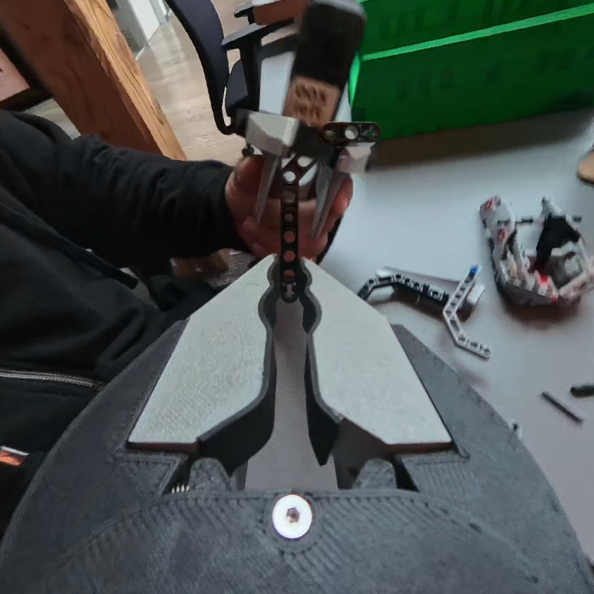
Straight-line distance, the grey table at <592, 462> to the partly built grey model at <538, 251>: 14.3 centimetres.
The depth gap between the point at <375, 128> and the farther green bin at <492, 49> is 20.0 centimetres.
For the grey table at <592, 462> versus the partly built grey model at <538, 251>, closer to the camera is the grey table.
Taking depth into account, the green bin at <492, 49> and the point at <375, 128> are 31.7 centimetres apart.
